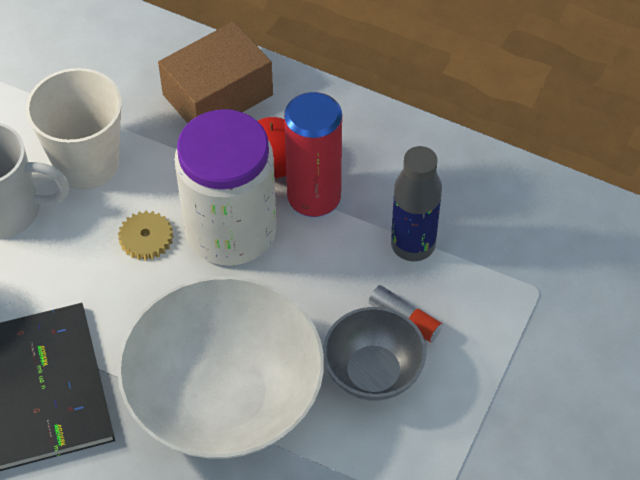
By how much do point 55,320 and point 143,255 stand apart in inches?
4.16

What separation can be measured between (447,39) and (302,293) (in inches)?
58.30

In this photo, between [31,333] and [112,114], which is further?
[112,114]

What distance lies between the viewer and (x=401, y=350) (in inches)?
52.47

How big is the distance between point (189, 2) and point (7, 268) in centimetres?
151.3

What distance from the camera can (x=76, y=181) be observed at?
1.432 m

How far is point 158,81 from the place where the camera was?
1.526 m

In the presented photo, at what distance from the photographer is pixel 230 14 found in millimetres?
2808

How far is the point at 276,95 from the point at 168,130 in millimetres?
119

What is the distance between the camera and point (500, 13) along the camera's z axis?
2.807 meters

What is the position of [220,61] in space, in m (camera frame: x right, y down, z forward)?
(-0.100, -0.180, 1.470)

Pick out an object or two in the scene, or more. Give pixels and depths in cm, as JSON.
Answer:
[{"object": "jar", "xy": [226, 187], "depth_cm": 129.1}, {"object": "gear", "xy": [142, 227], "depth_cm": 141.0}]

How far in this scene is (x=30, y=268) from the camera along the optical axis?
1395mm

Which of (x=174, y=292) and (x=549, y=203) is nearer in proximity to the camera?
(x=174, y=292)

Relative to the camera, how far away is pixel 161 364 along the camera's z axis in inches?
51.90

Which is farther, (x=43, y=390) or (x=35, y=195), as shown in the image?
(x=35, y=195)

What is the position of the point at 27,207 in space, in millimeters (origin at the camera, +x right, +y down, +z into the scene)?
(-281, -31, 1402)

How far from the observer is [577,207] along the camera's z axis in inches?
56.46
